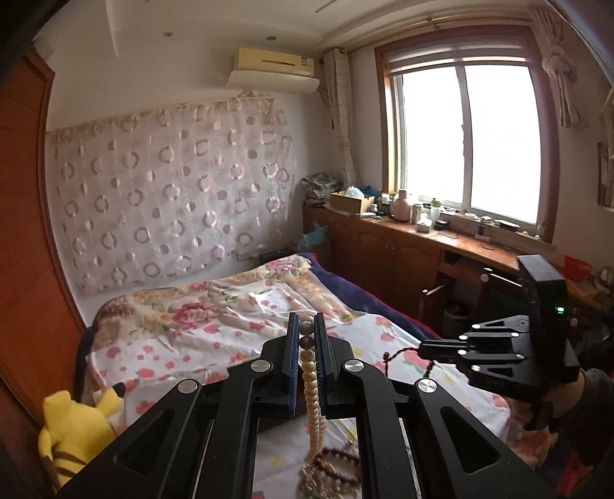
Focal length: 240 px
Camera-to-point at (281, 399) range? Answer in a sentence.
The point at (281, 399) appears at a camera distance of 0.07 m.
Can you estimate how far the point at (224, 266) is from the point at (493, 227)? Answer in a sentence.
The distance separating the point at (493, 227) and the point at (224, 266) is roughly 2.29 m.
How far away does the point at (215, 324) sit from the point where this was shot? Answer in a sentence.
From the viewpoint of this photo, the point at (215, 324) is 1.02 m away.
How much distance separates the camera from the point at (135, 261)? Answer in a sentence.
Along the camera's viewing axis, the point at (135, 261) is 1.66 m out.
